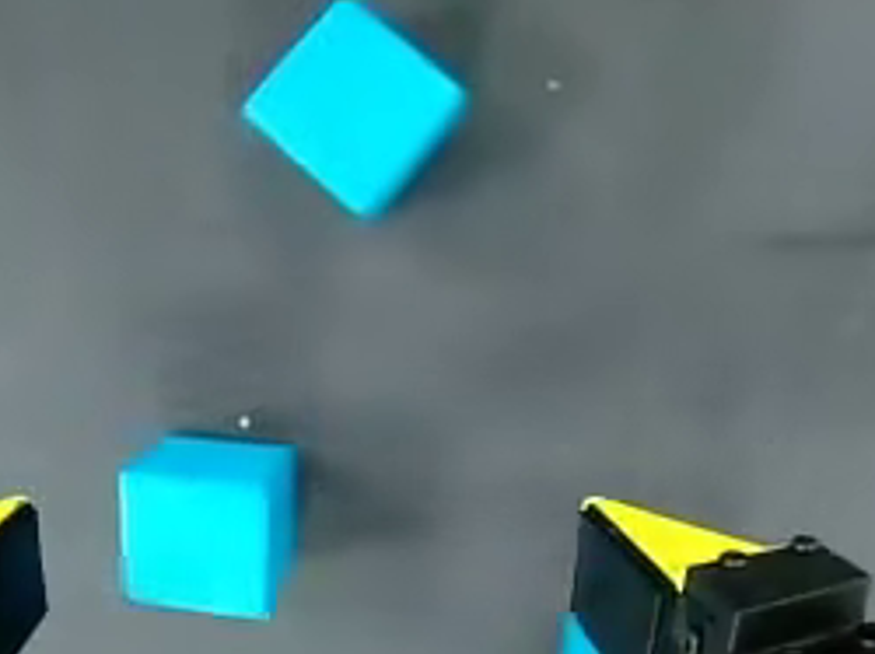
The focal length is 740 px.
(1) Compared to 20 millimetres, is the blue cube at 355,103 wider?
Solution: Yes.
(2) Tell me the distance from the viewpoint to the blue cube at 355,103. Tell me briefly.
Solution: 131 millimetres, roughly.
